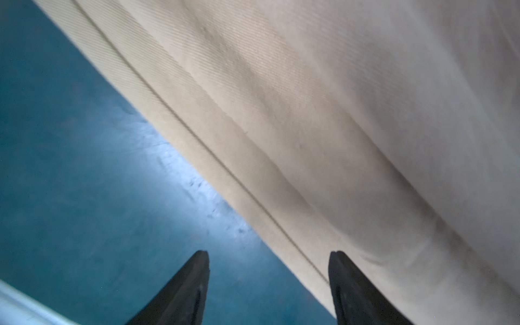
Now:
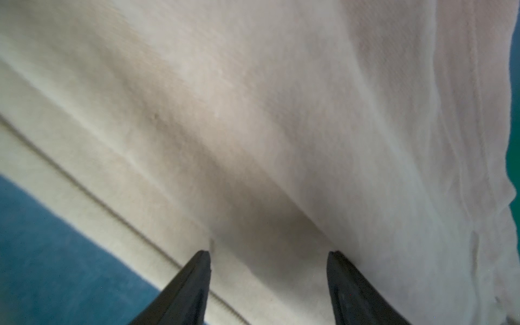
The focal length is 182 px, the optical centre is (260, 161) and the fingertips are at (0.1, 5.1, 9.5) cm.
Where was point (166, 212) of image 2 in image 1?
[214, 121]
